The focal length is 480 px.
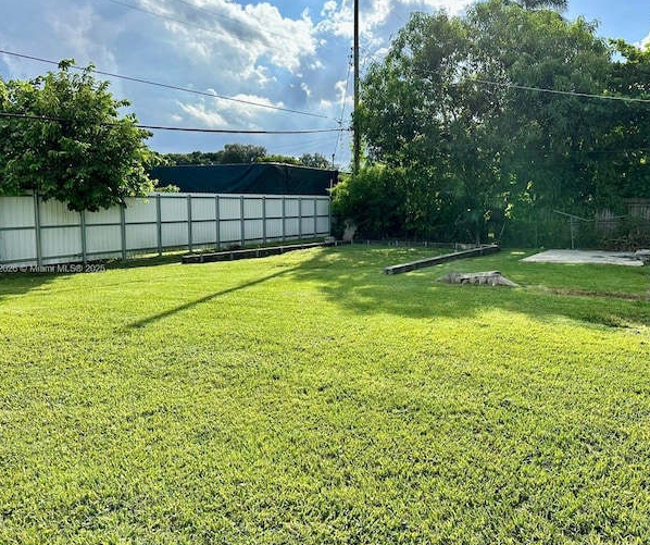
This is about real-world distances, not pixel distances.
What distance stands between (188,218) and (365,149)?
285 inches

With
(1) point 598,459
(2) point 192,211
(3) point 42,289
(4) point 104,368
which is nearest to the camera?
(1) point 598,459

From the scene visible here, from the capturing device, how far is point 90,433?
2552 millimetres

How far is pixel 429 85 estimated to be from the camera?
1537 cm

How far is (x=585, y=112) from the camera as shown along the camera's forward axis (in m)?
13.1

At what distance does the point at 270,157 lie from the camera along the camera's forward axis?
4160 centimetres

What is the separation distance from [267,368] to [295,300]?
240 centimetres

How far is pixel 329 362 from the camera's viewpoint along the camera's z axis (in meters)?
3.53

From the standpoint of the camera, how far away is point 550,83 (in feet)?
44.4

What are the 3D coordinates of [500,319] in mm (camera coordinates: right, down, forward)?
(1749, 466, 4832)

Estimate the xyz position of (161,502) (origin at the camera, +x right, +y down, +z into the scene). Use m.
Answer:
(-0.68, 0.96, 2.01)

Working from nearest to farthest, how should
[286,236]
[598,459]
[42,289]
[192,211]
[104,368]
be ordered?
[598,459] < [104,368] < [42,289] < [192,211] < [286,236]

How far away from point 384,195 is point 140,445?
50.1ft

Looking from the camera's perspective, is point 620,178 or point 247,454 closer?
point 247,454

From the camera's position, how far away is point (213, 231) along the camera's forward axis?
45.6ft

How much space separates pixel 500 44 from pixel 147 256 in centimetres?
1190

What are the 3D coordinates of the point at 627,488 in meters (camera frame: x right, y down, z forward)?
(1.28, 0.92, 2.07)

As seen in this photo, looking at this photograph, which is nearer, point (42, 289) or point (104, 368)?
point (104, 368)

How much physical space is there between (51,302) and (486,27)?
573 inches

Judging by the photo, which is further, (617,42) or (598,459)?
(617,42)

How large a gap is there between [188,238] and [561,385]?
1152cm

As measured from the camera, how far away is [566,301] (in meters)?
5.71

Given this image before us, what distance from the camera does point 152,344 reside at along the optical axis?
396 centimetres
